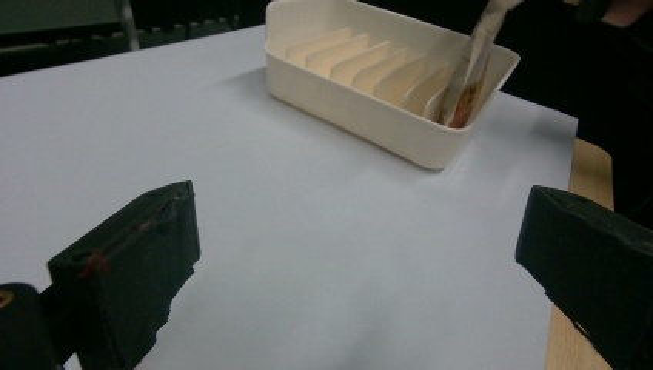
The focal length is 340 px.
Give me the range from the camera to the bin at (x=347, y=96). About 30.8 centimeters.
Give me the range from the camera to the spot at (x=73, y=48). About 173.0 centimeters.
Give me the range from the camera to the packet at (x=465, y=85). About 28.7 centimeters.
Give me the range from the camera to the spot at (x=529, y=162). About 35.6 centimeters.
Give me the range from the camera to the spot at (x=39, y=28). About 131.4 centimeters.
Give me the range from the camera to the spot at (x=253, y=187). About 25.9 centimeters.
